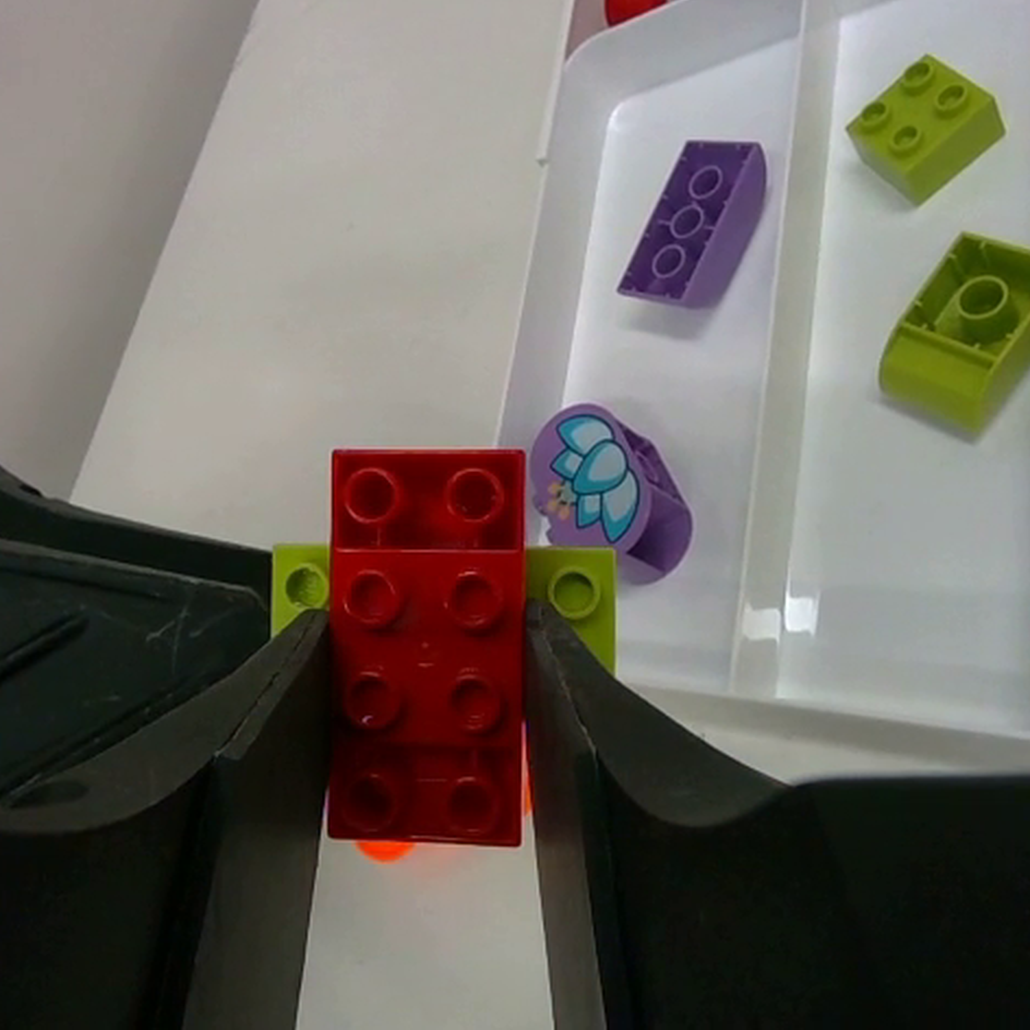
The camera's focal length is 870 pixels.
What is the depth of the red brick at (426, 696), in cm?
13.8
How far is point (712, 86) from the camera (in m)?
0.35
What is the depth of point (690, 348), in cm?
32.5
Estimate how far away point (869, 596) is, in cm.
25.9
